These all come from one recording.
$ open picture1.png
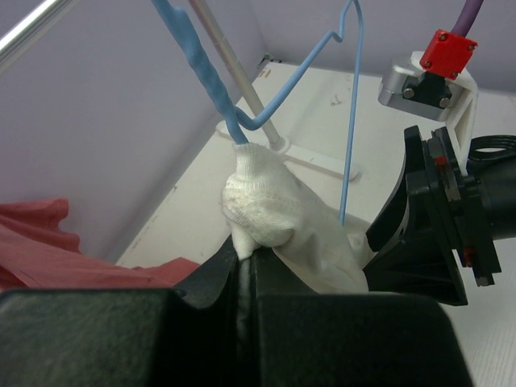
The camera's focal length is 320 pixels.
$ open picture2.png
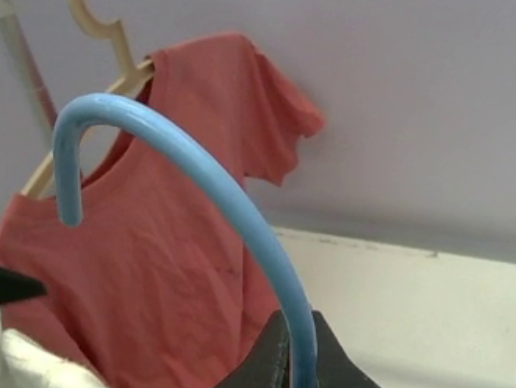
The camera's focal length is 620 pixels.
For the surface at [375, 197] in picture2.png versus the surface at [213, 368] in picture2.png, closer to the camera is the surface at [213, 368] in picture2.png.
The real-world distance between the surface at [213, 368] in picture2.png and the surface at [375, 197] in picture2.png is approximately 34.2 cm.
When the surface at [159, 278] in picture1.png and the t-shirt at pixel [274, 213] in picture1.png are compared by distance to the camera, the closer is the t-shirt at pixel [274, 213] in picture1.png.
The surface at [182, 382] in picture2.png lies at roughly 69.2 cm from the camera.
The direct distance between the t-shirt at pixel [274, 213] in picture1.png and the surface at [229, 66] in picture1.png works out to 44.4 cm.
